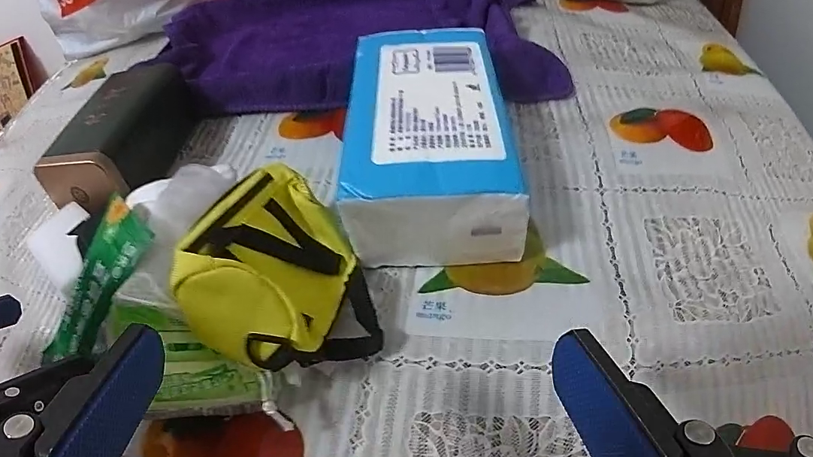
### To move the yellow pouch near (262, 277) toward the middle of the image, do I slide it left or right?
right

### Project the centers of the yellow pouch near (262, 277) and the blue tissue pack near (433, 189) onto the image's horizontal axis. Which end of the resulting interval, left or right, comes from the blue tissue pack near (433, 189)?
right

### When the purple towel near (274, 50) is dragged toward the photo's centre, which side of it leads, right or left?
right

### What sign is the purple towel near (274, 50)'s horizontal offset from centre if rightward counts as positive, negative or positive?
negative

